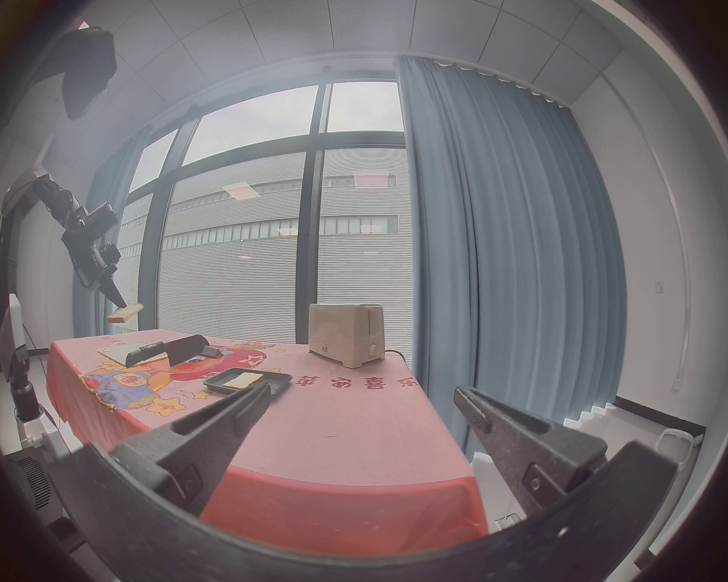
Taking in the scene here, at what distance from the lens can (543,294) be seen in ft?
2.728

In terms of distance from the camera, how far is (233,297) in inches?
43.77

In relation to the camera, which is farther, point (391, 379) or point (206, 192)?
point (206, 192)

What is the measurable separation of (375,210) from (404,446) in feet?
3.464

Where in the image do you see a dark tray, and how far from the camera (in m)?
[274, 379], 0.374 m

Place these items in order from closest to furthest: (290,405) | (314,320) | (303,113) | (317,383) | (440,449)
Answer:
(440,449)
(290,405)
(317,383)
(314,320)
(303,113)

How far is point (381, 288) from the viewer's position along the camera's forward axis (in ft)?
3.386

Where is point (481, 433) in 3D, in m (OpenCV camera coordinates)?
(0.055, 0.066, 0.071)

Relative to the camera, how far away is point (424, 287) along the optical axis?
85.7cm

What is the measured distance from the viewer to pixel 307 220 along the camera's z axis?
1024 mm

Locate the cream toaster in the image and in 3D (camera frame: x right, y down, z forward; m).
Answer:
[347,334], at (-0.037, 0.106, 0.489)

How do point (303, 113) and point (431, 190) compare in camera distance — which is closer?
point (431, 190)

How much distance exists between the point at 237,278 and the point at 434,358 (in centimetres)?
119.2

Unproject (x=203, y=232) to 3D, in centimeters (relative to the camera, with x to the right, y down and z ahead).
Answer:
(-115.6, -43.4, 117.0)

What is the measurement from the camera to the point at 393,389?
35.5 centimetres

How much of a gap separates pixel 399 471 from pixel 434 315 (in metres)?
0.733

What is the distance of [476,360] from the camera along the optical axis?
83.4 centimetres

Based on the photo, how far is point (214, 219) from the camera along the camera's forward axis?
1.159m

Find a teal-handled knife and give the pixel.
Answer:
(161, 347)

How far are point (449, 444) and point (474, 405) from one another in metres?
0.172
